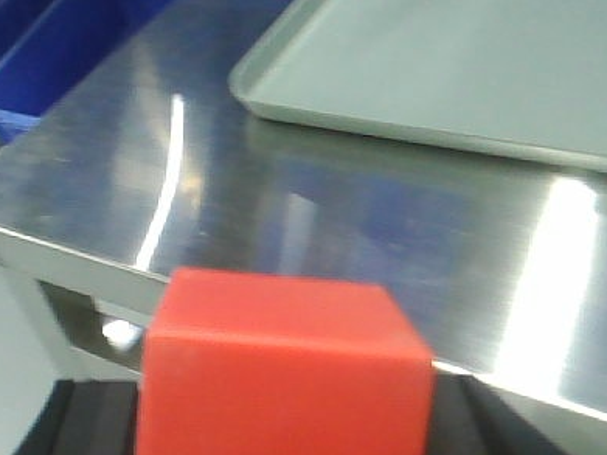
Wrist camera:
Relative to the camera, pixel <576, 165> sits at a depth of 39.4 cm.
From the lens, pixel <474, 87> is about 45.8 cm away.
Seen from the camera, pixel <287, 78> lies at a depth of 49.7 cm.
In this photo, of pixel <124, 118> and pixel <460, 407>, the more distant one is pixel <124, 118>.
Between pixel <253, 295> and pixel <325, 243>, the more distant from the lens is pixel <325, 243>.
